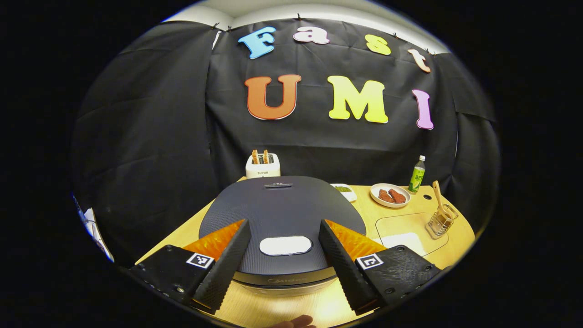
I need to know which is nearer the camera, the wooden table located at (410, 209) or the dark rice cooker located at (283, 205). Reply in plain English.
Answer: Of the wooden table located at (410, 209) and the dark rice cooker located at (283, 205), the camera is closer to the dark rice cooker.
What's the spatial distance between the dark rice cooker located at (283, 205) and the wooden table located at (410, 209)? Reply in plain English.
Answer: The segment joining the dark rice cooker located at (283, 205) and the wooden table located at (410, 209) has a length of 54.2 cm.
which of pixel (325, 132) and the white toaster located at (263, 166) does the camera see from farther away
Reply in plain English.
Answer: Between pixel (325, 132) and the white toaster located at (263, 166), the object deeper in the scene is pixel (325, 132).
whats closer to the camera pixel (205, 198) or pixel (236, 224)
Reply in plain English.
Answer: Of pixel (236, 224) and pixel (205, 198), the one nearer the lens is pixel (236, 224).
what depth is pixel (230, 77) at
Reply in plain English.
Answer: The distance between the lens and pixel (230, 77) is 65.3 cm.
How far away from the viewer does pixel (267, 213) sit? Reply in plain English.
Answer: The camera is separated from pixel (267, 213) by 18.1 cm.
